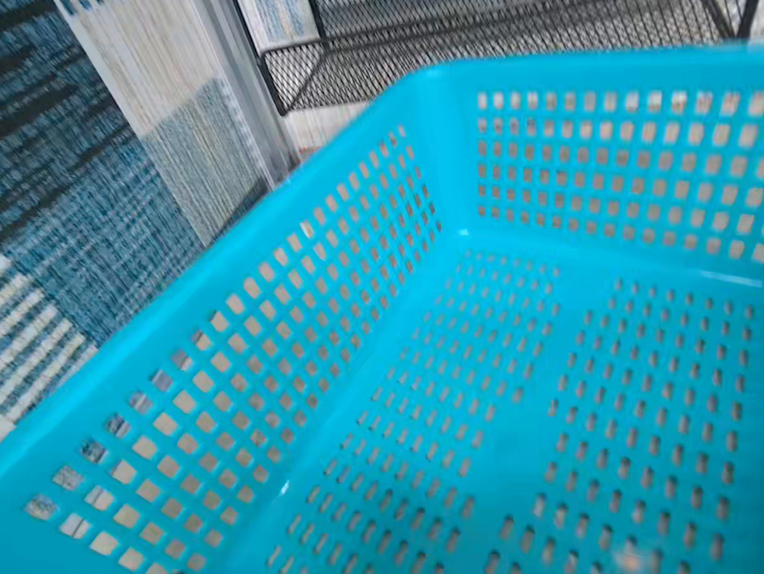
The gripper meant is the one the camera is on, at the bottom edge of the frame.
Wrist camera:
how much do we shift the wrist sideways to center the fingers on the blue plastic basket at (617,317)
Use meters. Roughly is fine. Positive means right. 0.13
After a 0.06 meters push forward along its pointing axis, is the end effector still shy of the blue plastic basket at (617,317)? Answer yes or no. Yes
